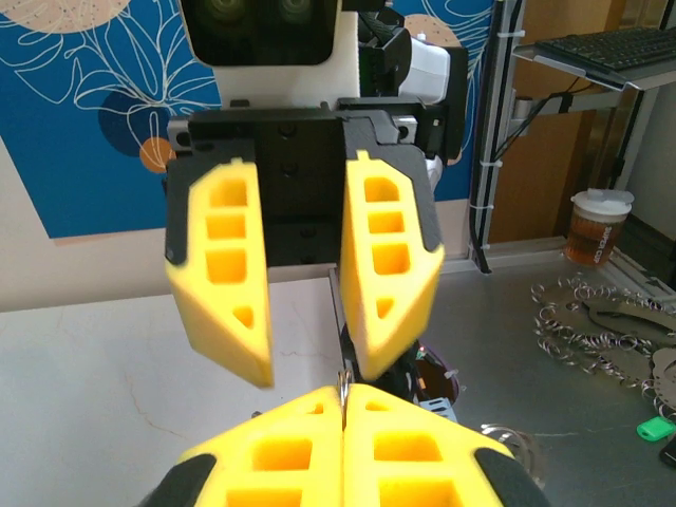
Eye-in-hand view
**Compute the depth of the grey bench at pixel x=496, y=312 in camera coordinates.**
It's about 69.9 cm away.

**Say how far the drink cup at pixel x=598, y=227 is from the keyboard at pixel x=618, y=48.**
roughly 30.2 cm

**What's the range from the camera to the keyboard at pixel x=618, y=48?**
It's roughly 59.2 cm from the lens.

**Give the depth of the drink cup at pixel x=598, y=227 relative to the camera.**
The camera is 74.8 cm from the drink cup at pixel x=598, y=227.

